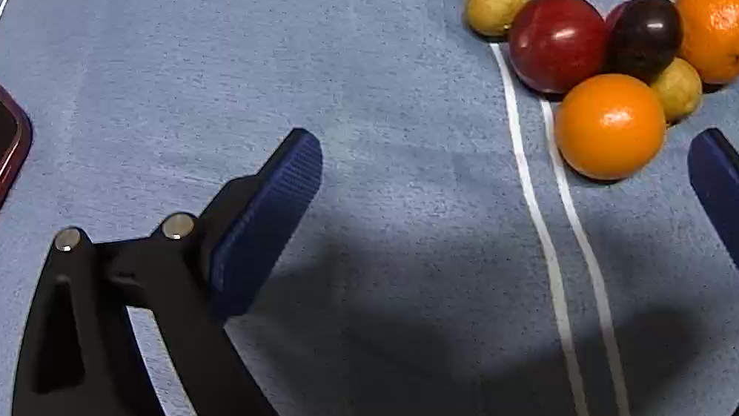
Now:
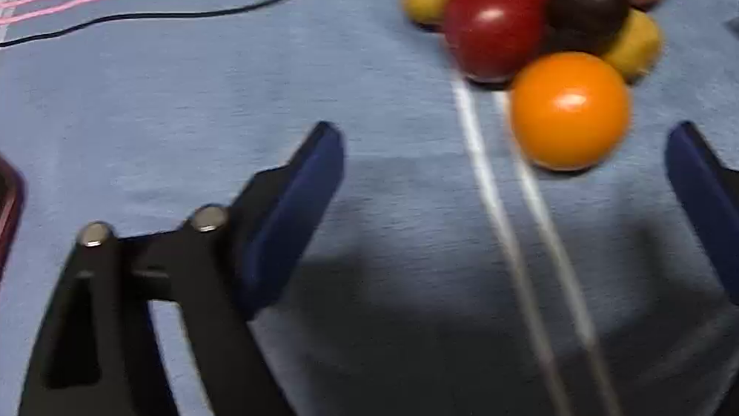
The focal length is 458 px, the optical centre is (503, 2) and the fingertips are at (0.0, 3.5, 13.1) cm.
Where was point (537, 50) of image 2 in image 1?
[596, 71]
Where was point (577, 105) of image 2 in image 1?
[622, 122]
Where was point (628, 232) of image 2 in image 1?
[648, 240]
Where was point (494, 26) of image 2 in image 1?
[564, 44]
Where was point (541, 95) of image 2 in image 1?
[591, 109]
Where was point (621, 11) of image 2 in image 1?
[672, 46]
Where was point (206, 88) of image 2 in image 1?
[251, 59]
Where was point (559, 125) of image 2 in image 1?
[605, 138]
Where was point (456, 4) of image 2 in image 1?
[529, 18]
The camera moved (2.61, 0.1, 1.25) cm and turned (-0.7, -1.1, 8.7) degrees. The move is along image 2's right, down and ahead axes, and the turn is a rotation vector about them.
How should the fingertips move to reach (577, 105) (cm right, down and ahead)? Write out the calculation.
In image 1: (622, 122)
Lens distortion: too large to triangulate
Estimated depth ≈ 12.8 cm
Right of the camera = (x − centre x) × depth ÷ focal length = (577 − 503) × 12.8 ÷ 458 = 2.1 cm
Down from the camera = (y − centre y) × depth ÷ focal length = (105 − 2) × 12.8 ÷ 458 = 2.9 cm
From the fingertips = (right, down, depth) − fingertips = (2.1, 2.9, 12.8) − (0.0, 3.5, 13.1) = (2.1, -0.6, -0.3) cm
Would closing now pinch that exact spot? maybe
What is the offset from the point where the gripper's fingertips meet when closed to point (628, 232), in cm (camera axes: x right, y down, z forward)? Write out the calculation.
In image 1: (648, 240)
Lens distortion: too large to triangulate
Estimated depth ≈ 12.8 cm
Right of the camera ≈ 4.0 cm
Down from the camera ≈ 7.3 cm
From the fingertips = (right, down, depth) − fingertips = (4.0, 7.3, 12.8) − (0.0, 3.5, 13.1) = (4.0, 3.8, -0.3) cm
Would closing now pinch that exact spot? no
